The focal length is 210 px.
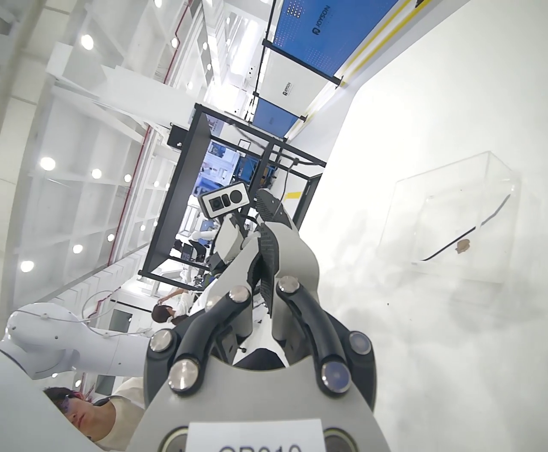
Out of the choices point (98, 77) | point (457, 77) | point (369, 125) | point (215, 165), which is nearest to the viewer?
point (457, 77)

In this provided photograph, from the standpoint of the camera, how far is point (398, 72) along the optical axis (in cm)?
39.0

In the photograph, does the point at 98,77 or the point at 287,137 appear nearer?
the point at 98,77

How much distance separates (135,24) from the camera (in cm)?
291.5

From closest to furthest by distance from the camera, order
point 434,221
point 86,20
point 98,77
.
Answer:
point 434,221 < point 86,20 < point 98,77

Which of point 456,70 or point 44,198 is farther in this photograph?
point 44,198

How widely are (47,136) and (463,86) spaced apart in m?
3.841

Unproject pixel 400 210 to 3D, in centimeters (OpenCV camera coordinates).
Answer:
(17.8, -1.9, 26.5)

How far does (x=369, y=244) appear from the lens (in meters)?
0.300

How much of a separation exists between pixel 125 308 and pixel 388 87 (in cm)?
500.0

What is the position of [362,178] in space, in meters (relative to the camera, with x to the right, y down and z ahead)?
(0.182, -0.086, 0.380)

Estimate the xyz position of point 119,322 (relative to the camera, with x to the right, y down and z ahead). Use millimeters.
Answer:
(-2753, 1846, 3895)

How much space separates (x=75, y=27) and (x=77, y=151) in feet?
5.282

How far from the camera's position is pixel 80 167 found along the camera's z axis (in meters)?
3.122

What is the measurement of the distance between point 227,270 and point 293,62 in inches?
151.00

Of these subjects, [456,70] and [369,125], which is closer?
[456,70]

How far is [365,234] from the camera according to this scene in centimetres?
31.7

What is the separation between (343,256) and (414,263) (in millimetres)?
136

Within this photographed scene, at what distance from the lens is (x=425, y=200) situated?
0.234m

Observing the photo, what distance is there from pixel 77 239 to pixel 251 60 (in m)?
4.973

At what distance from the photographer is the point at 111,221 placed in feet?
13.674

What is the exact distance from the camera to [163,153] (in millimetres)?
4415

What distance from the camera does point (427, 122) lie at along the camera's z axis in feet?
0.885
